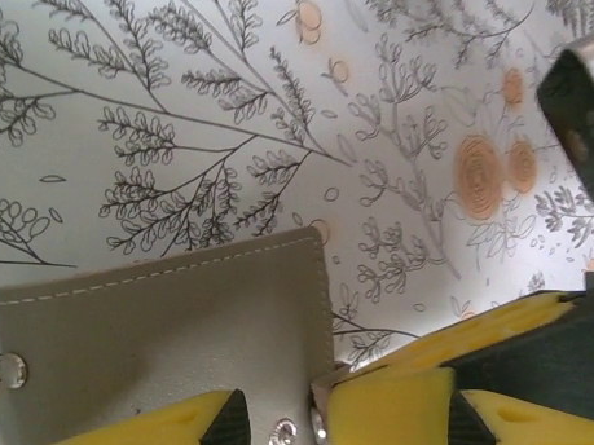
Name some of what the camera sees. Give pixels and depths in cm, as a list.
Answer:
- snap stud (281, 440): 12.8 cm

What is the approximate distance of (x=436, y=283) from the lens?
200mm

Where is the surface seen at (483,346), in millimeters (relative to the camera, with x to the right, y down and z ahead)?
(40, 27, 105)

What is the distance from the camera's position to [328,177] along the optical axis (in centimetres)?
16.6

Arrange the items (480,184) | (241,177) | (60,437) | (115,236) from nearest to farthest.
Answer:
1. (60,437)
2. (115,236)
3. (241,177)
4. (480,184)

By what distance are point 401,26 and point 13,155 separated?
0.14m

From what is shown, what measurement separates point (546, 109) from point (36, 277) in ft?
0.47

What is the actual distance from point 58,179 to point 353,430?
3.50 inches

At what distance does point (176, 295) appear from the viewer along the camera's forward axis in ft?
0.38

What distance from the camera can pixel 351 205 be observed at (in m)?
0.17

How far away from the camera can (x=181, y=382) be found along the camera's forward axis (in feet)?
0.38

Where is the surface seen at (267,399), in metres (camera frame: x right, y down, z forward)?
(-0.007, 0.045, 0.128)

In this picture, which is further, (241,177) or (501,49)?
(501,49)

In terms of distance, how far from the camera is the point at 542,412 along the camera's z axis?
74 millimetres

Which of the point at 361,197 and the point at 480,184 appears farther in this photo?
the point at 480,184

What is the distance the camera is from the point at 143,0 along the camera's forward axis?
129 mm

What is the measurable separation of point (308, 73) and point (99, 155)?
0.233ft

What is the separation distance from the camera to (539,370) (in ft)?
0.31
